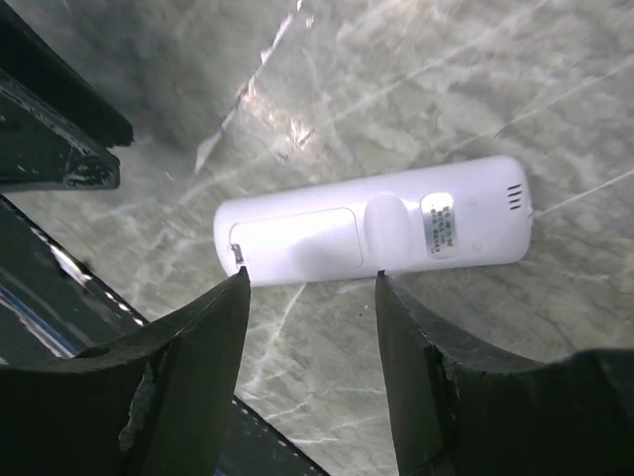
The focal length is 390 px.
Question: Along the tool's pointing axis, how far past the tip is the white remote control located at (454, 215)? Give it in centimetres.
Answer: approx. 2.3 cm

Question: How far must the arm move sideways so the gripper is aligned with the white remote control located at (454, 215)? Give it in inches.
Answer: 2.2 in right

